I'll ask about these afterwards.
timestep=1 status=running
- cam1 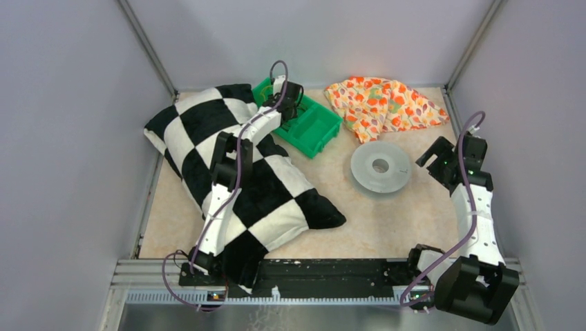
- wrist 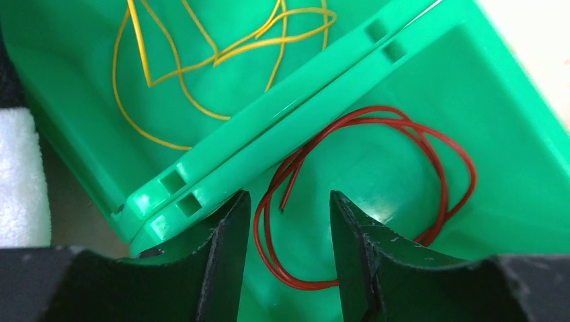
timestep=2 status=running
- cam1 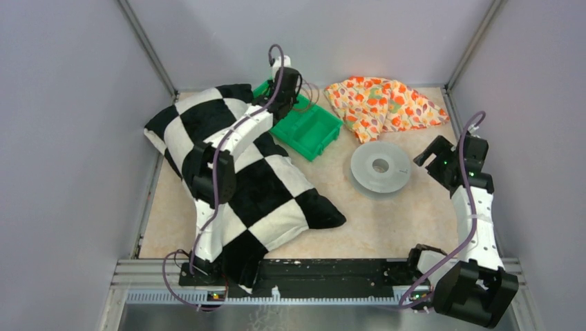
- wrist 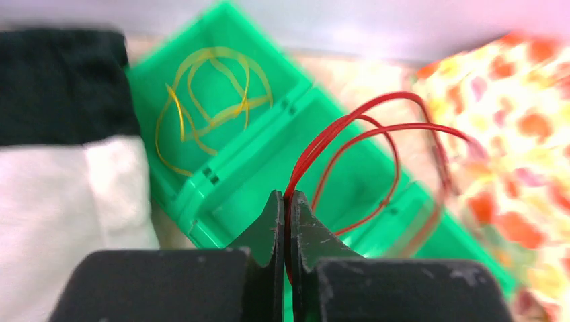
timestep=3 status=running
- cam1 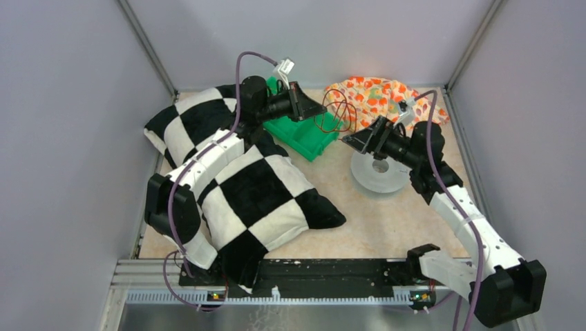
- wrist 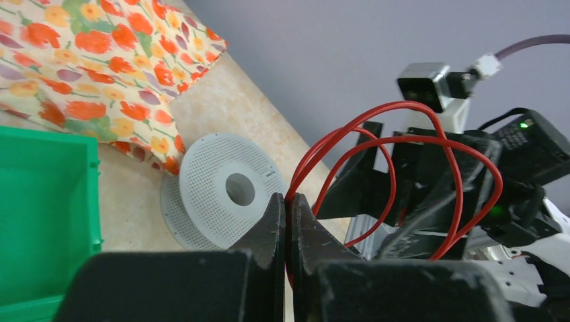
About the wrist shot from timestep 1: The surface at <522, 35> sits 18 cm from the camera.
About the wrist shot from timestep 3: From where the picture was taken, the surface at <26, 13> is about 37 cm away.
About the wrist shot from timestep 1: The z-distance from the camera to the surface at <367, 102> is 17 cm.
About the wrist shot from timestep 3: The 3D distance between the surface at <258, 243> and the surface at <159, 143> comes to 37 cm.
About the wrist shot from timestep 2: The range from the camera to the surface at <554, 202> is 29 cm.
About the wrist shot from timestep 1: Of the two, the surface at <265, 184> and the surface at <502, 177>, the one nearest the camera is the surface at <502, 177>.
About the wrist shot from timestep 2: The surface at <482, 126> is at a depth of 33 cm.
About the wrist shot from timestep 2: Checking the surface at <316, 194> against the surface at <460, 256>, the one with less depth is the surface at <460, 256>.
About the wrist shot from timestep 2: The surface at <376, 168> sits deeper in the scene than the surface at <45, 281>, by 10 cm.
